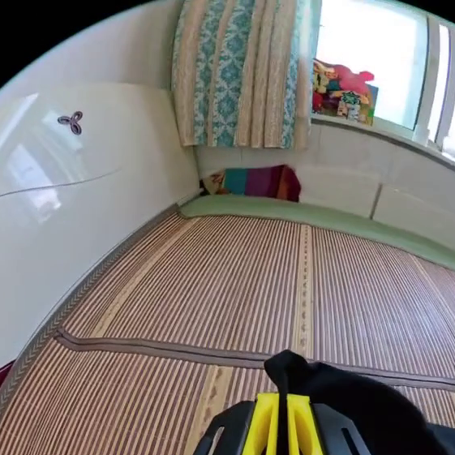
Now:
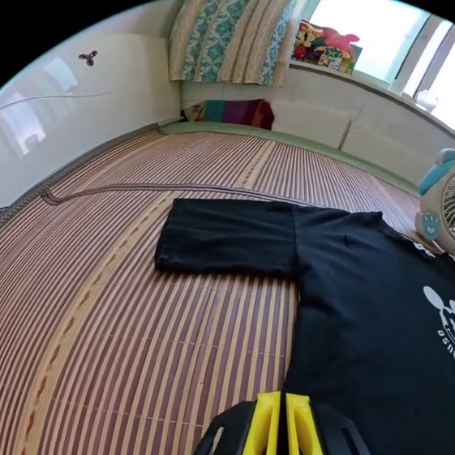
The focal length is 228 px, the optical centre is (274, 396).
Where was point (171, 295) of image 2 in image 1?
out of view
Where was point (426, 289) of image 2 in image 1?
out of view
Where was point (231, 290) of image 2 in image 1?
out of view
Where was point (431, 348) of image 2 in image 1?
out of view
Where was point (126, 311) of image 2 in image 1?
out of view
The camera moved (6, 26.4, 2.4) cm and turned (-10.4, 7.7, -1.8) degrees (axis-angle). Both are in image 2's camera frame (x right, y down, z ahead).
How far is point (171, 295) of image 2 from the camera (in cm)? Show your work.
Match in image 1: out of view, so can't triangulate
Depth by eye ≈ 20.6 cm
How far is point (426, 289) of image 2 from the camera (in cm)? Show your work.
Match in image 1: out of view, so can't triangulate
Depth by eye ≈ 29.0 cm
